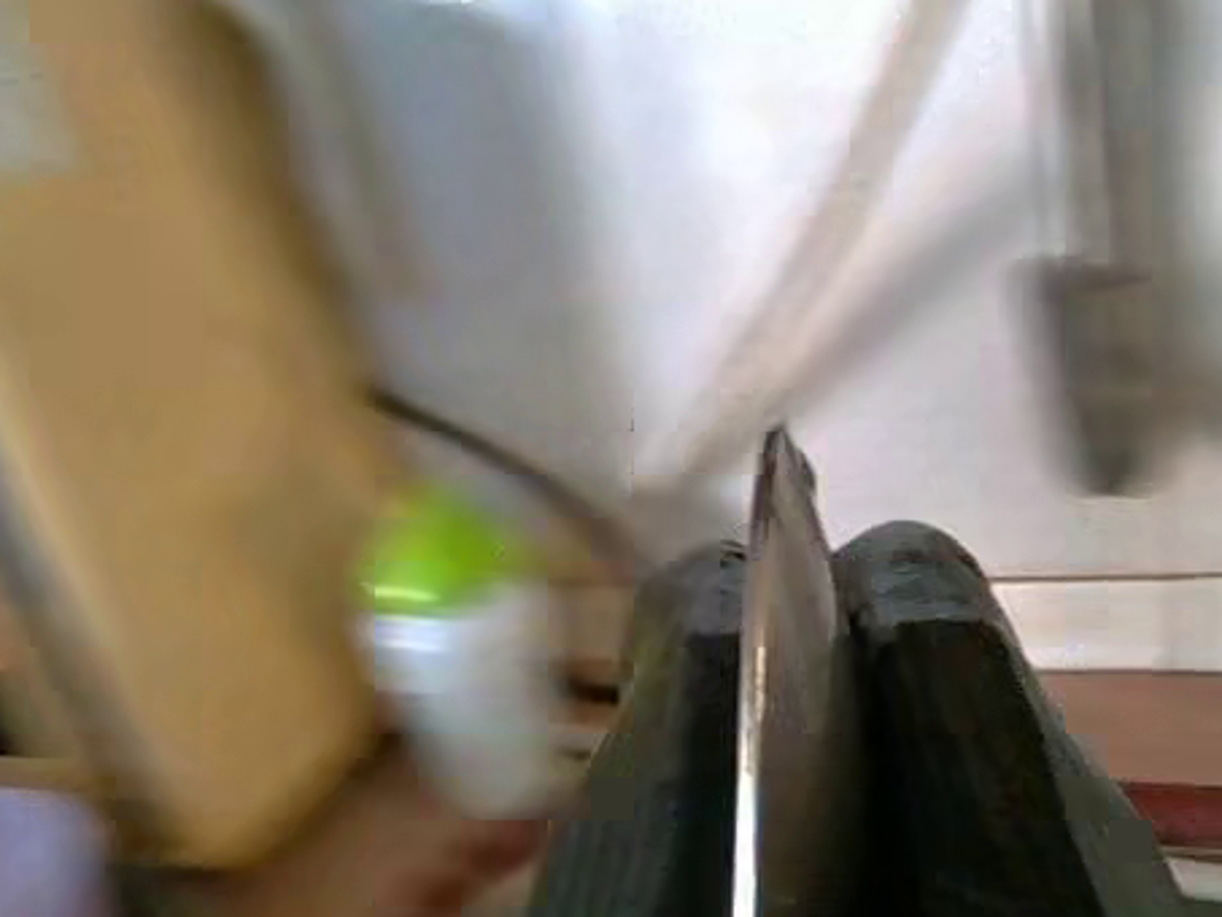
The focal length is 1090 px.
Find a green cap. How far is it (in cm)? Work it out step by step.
Pixel: (441, 556)
Opposite edges: (364, 587), (497, 520)
Apparent size = √((497 - 364)² + (587 - 520)²) = 149 px
Actual size ≈ 4.6 cm
Depth = focal length × actual size / apparent size = 1090 × 4.6 / 149 = 33.7 cm
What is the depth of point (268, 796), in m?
0.357
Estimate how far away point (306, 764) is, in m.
0.373
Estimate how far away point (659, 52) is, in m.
0.357
